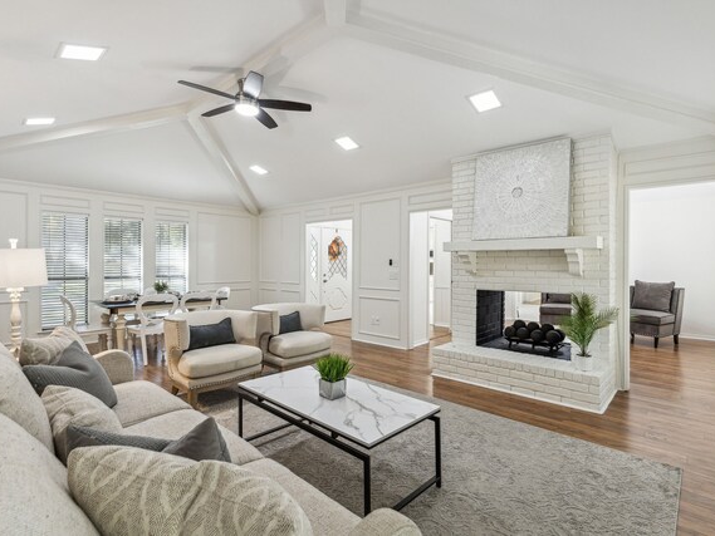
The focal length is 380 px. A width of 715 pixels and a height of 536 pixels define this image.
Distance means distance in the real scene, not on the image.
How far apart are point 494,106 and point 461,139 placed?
2.21 feet

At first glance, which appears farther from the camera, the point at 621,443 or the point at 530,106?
the point at 530,106

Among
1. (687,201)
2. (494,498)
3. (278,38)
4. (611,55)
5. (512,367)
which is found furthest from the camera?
(687,201)

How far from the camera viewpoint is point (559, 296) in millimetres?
6170

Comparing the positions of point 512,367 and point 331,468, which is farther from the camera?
point 512,367

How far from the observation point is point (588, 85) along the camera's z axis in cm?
290

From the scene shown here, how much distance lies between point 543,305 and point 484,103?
373 cm

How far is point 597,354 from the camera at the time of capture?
3574 millimetres

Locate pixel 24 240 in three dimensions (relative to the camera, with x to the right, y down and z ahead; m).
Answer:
(-4.73, -0.40, 5.57)

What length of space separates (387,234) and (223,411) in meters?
3.46

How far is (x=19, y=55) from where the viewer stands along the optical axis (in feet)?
9.08

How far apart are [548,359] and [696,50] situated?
2722 mm

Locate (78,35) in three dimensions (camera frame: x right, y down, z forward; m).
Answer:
(-1.88, -1.57, 2.63)

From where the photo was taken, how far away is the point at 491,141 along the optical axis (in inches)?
157

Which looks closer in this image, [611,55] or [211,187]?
[611,55]

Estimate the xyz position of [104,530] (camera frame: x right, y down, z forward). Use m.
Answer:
(-0.53, 0.55, 0.82)

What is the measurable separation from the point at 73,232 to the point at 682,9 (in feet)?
24.5

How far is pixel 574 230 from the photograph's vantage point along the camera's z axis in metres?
3.69

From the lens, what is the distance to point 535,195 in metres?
3.77

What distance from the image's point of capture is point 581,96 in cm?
297

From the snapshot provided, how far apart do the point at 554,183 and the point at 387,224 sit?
2.63 metres

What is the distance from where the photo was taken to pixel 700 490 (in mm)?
2141

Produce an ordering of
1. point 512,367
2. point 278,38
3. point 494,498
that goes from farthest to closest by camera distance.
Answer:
point 512,367, point 278,38, point 494,498
